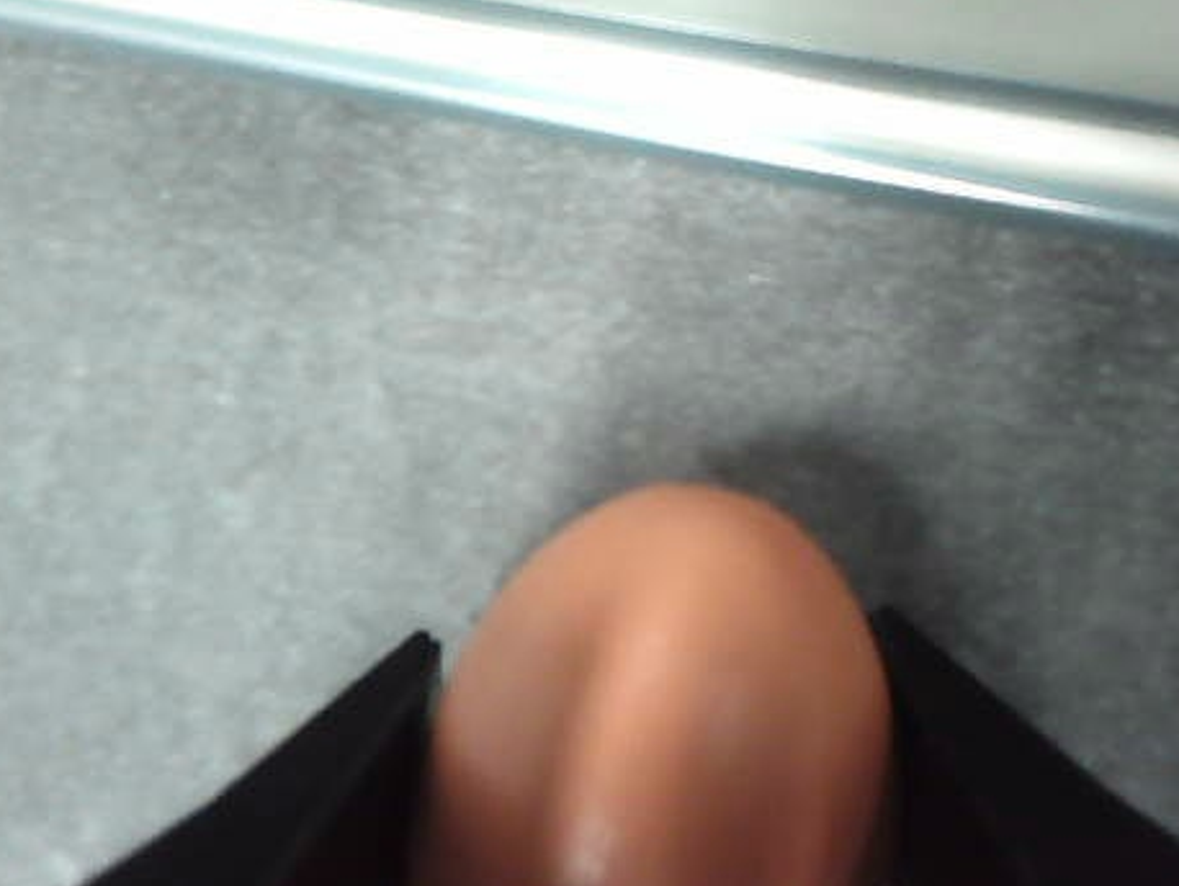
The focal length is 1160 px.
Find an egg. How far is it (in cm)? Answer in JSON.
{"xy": [657, 768], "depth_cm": 8.2}
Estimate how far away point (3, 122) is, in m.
0.166
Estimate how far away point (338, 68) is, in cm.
12.9
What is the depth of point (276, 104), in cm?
15.6
